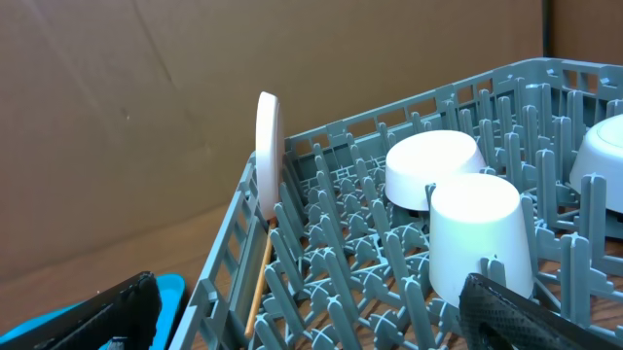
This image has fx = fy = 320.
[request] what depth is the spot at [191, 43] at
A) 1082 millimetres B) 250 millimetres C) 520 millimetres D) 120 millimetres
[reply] C
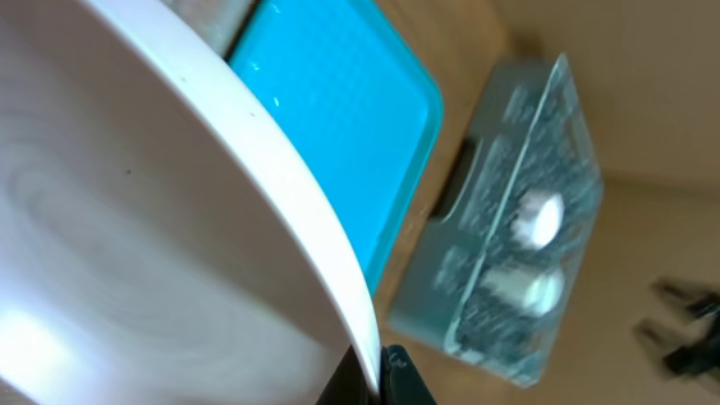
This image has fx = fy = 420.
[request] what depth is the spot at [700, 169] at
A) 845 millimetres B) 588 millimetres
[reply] A
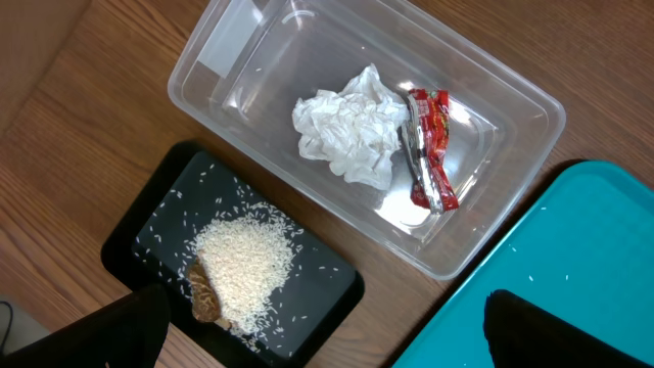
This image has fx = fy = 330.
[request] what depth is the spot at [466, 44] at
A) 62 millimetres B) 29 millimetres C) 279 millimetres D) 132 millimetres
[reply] C
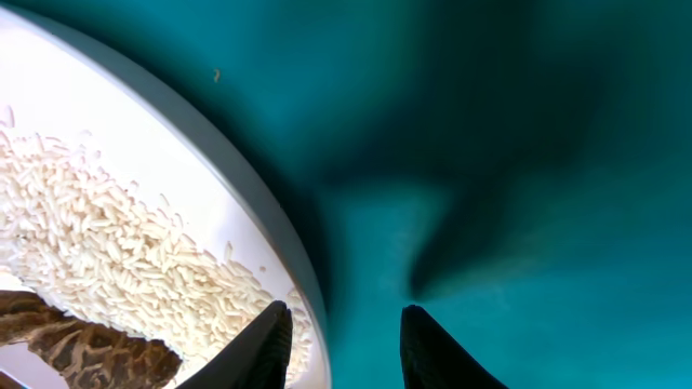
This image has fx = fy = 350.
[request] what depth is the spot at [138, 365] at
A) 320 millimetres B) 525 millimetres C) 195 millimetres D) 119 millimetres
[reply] D
